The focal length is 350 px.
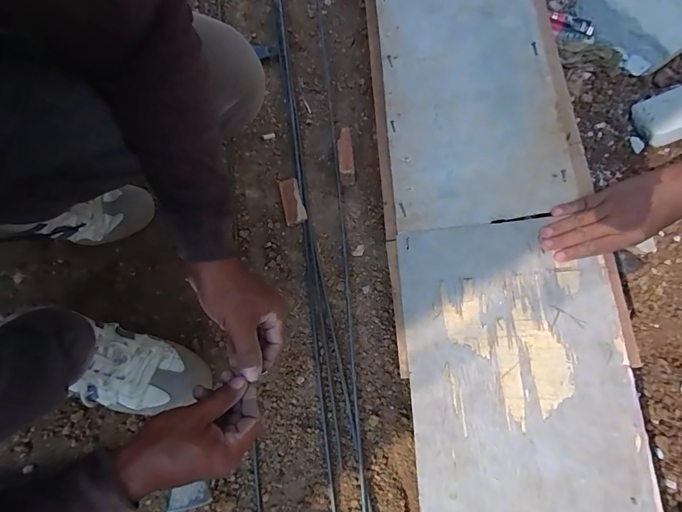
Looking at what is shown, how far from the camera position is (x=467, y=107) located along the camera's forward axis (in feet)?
1.76

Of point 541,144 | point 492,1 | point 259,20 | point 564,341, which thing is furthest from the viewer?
point 259,20

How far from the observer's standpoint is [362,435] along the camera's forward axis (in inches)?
20.54

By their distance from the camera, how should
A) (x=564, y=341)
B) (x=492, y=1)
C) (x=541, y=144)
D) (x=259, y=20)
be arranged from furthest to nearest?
(x=259, y=20)
(x=492, y=1)
(x=541, y=144)
(x=564, y=341)

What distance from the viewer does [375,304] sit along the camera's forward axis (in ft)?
1.87

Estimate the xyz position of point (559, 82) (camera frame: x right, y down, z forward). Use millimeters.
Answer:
(314, -250, 509)

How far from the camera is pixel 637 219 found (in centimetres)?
40.8

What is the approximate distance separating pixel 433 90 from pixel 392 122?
0.08 meters

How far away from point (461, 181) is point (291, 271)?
0.980ft

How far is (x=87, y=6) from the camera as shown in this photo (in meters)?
0.25

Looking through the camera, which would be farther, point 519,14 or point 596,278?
point 519,14

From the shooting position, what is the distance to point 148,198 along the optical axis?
23.47 inches

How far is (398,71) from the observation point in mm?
590

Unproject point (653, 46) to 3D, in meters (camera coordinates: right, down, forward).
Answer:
(0.551, -0.369, 0.625)

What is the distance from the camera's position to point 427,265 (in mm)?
501

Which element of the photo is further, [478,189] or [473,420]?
[478,189]

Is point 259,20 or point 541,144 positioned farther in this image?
point 259,20

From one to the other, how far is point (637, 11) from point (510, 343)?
2.123ft

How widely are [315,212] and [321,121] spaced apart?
0.606ft

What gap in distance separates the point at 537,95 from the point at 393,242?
0.959 feet

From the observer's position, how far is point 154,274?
0.57 metres

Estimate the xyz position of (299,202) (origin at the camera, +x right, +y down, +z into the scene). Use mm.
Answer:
(-70, -91, 601)

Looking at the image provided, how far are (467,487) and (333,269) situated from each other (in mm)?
344
